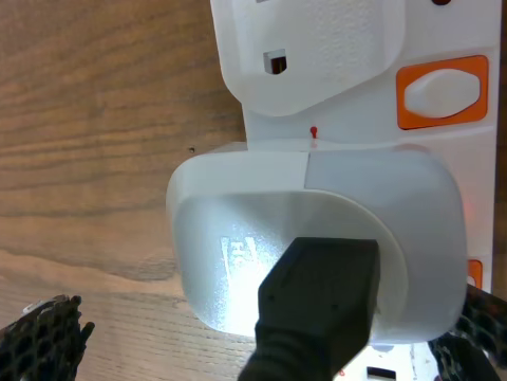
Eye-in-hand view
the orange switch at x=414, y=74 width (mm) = 21
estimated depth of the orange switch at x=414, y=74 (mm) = 83
